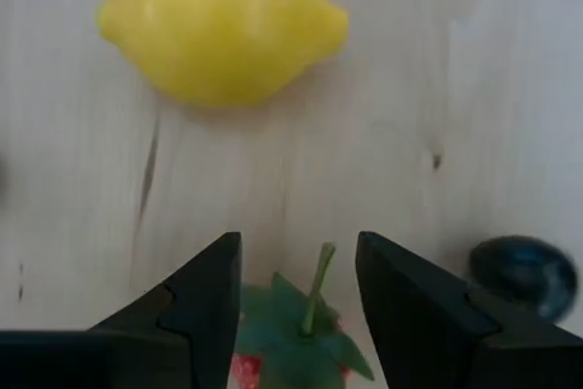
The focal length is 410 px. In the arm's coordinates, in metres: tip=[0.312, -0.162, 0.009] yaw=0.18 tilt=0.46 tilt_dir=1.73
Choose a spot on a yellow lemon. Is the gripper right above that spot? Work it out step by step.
Yellow lemon: at (223, 24)
Where the gripper would land: (285, 247)
Gap right in the picture ≈ -0.017 m
Gap up in the picture ≈ 0.053 m
Picture right, in the arm's axes = (cos(yaw), sin(yaw)) = (cos(0.18), sin(0.18)) = (0.984, 0.179)
Picture up, in the arm's axes = (-sin(yaw), cos(yaw)) = (-0.179, 0.984)
Move = gap right × picture right + gap up × picture up = -0.017 × (0.984, 0.179) + 0.053 × (-0.179, 0.984) = (-0.026, 0.049) m
Goal = tip + move = (0.312, -0.162) + (-0.026, 0.049) = (0.286, -0.113) m
Length of the move = √((-0.026)² + 0.049²) = 0.055 m
Lined up (within 0.02 m)? 0.055 ≥ 0.02, so no
